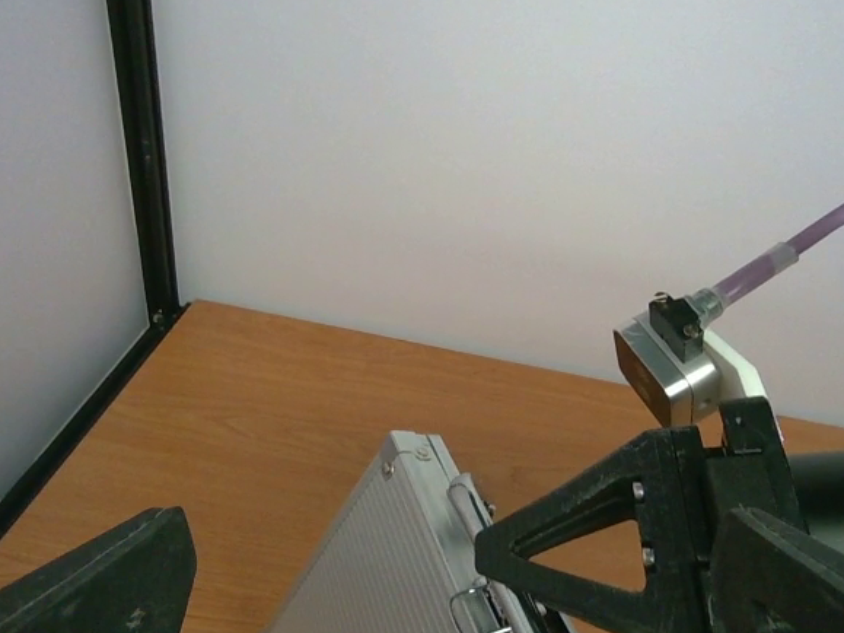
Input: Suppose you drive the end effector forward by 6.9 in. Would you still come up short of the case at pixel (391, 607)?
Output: No
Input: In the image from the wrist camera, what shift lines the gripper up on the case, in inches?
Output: Left: 1.1 in; down: 5.8 in
